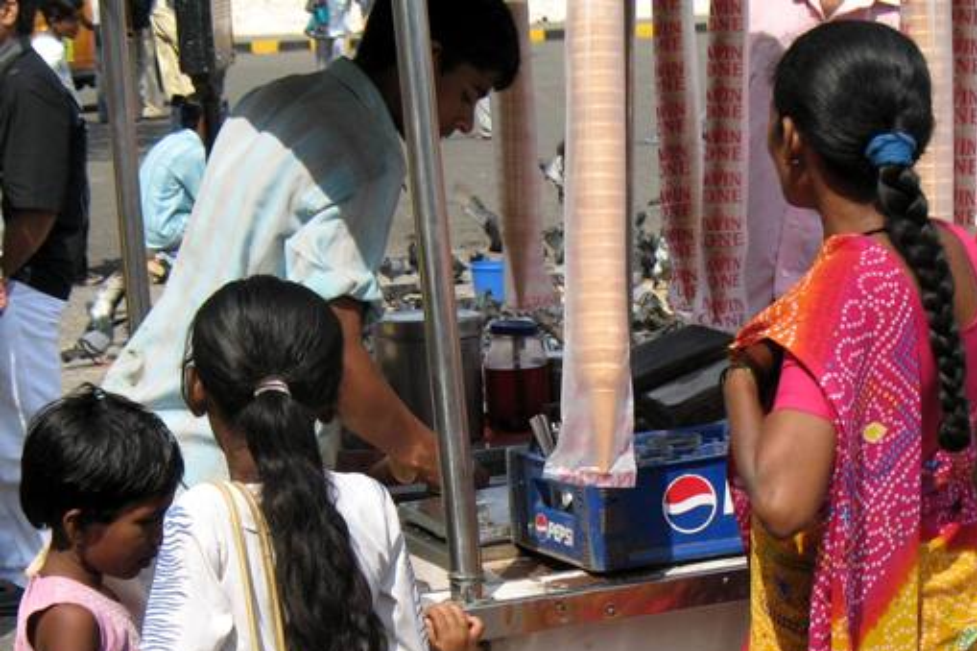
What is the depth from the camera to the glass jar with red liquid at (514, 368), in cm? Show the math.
Edges: (518, 315), (517, 436)
True size across the view ≈ 22.8 cm
Size in the image = √((518 − 517)² + (436 − 315)²) = 121 px
Focal length ≈ 3840 px
Distance = focal length × true size / size in the image = 3840 × 22.8 / 121 = 723.6 cm
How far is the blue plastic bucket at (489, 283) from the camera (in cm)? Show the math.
Edges: (497, 256), (497, 304)
True size across the view ≈ 14.2 cm
Size in the image = 304 − 256 = 48 px
Distance = focal length × true size / size in the image = 3840 × 14.2 / 48 = 1136.0 cm
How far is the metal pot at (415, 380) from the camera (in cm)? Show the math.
Edges: (474, 310), (474, 444)
True size across the view ≈ 25.0 cm
Size in the image = 444 − 310 = 134 px
Distance = focal length × true size / size in the image = 3840 × 25.0 / 134 = 716.4 cm
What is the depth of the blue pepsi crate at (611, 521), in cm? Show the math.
Edges: (509, 515), (730, 487)
True size across the view ≈ 33.3 cm
Size in the image = √((730 − 509)² + (515 − 487)²) = 223 px
Distance = focal length × true size / size in the image = 3840 × 33.3 / 223 = 573.4 cm
